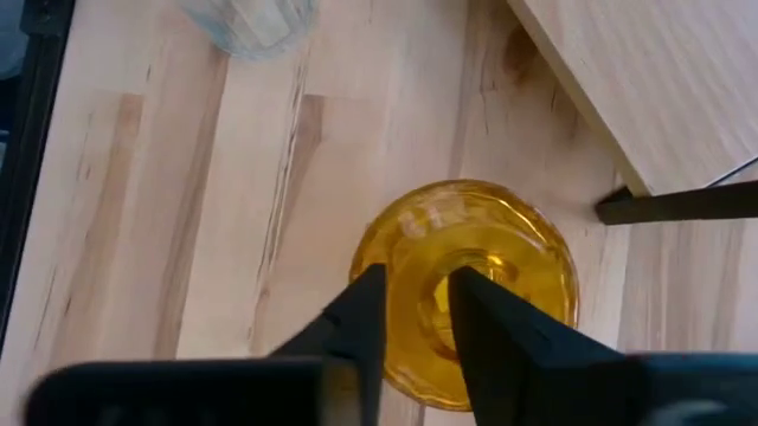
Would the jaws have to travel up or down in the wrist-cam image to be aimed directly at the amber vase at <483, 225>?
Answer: That's a move up.
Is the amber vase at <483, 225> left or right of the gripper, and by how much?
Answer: Close to 1.6 cm right.
